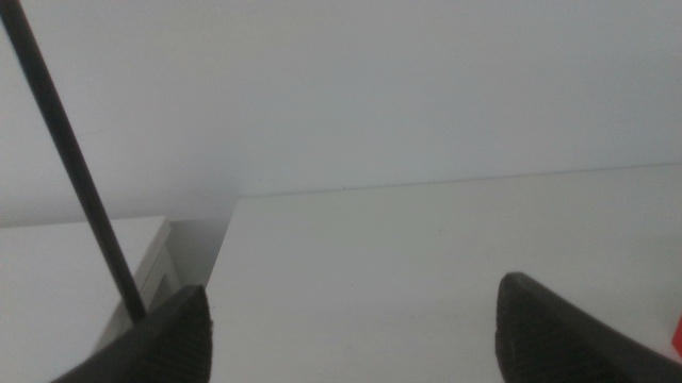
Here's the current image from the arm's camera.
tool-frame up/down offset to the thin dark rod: Up by 6.3 cm
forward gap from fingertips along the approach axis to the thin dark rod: 26.6 cm
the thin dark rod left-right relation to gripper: Left
